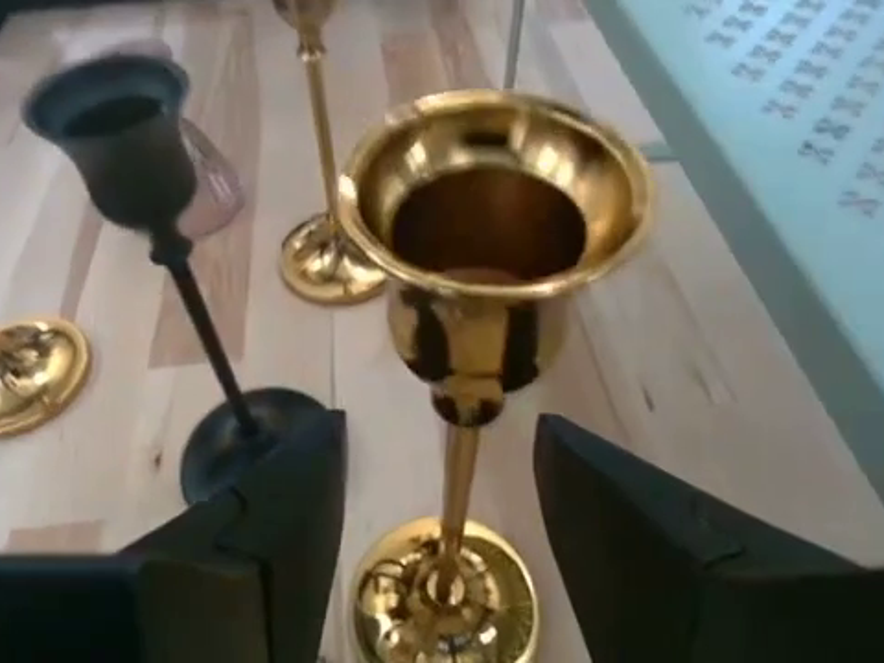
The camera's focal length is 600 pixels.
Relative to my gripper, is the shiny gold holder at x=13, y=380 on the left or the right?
Left.
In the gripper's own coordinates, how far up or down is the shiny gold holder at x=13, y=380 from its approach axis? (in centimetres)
Down 6.0 cm.
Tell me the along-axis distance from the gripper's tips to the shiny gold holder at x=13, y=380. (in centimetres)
15.3 cm.
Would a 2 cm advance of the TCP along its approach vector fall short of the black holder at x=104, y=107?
Yep.
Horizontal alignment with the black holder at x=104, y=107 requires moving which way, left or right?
Left.
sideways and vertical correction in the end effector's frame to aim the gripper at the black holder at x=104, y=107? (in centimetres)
Left 7.0 cm and up 5.7 cm.
